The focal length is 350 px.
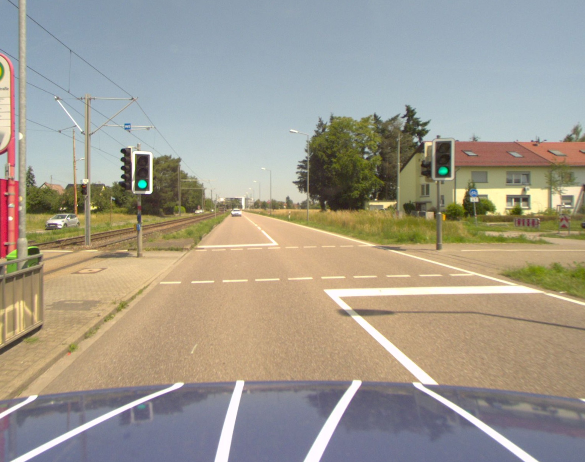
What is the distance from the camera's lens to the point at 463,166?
4215 cm

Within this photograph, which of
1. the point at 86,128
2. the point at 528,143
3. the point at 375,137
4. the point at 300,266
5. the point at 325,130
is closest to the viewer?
the point at 300,266

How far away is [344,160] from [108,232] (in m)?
40.3

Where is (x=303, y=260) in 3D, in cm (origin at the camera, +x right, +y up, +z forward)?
(25, -91, 1112)

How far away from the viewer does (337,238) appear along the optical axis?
18.8 metres

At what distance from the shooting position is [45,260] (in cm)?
1080

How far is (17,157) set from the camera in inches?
137

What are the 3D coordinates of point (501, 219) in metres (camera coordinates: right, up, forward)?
(20.71, 1.32, 38.68)

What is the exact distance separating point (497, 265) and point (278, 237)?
11197 mm

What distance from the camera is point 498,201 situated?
145 ft

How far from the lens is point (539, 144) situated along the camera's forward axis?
4911 centimetres

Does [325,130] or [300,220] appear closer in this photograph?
[300,220]

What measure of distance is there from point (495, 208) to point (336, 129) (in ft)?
97.6

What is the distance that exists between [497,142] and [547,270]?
150ft

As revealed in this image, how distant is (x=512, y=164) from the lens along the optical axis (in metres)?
43.9

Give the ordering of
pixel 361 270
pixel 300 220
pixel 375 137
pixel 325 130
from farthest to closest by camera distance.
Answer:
pixel 325 130 > pixel 375 137 > pixel 300 220 > pixel 361 270

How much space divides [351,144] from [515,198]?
2545cm

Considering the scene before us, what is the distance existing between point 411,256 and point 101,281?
374 inches

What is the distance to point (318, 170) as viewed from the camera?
207 ft

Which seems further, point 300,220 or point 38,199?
point 38,199

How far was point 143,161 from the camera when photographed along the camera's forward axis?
10.1 meters

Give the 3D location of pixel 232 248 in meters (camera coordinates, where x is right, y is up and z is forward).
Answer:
(-2.64, -0.71, 14.46)

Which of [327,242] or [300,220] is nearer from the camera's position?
[327,242]
